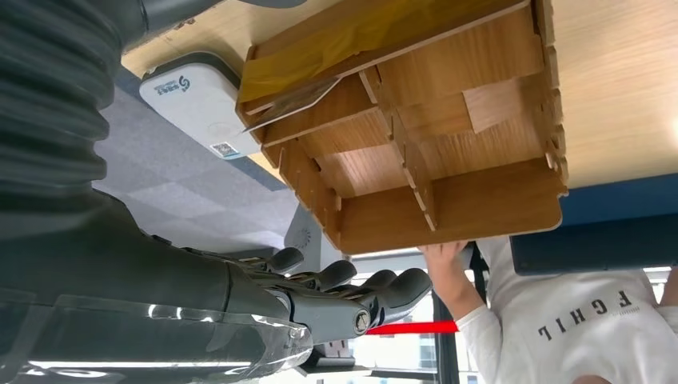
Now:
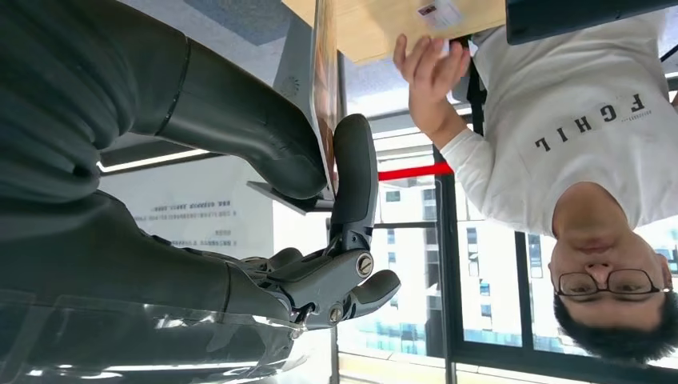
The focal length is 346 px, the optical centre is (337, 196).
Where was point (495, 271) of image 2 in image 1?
out of view
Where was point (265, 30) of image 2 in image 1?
[282, 180]
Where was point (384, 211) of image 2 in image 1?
[379, 358]
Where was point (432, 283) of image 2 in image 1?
out of view
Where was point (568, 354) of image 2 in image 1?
out of view
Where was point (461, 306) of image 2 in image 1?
out of view
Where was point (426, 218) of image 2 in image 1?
[425, 368]
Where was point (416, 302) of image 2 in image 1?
out of view
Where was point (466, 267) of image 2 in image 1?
out of view
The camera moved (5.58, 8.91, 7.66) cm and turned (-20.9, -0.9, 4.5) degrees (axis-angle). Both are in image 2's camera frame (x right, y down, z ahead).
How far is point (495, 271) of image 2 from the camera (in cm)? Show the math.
In image 1: out of view, so can't triangulate
Depth ≈ 306.6 cm
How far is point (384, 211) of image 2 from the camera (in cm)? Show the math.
In image 1: (379, 358)
Lens distortion: small
Corrected for the turn = (379, 358) rotated by (20.9, 0.9, -4.5) degrees = (387, 218)
Shift in y = 218 − 211 = 7 px, too small to triangulate
Depth ≈ 394.3 cm
